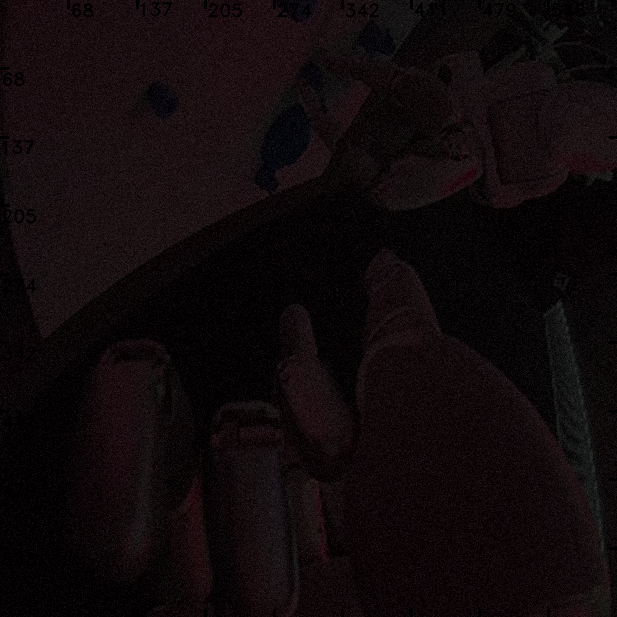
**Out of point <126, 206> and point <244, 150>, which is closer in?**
Point <126, 206>

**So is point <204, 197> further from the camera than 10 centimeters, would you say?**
Yes

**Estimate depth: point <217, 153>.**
25.1 centimeters

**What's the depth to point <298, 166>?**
40.0 centimeters

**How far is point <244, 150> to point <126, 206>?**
11.8 centimeters

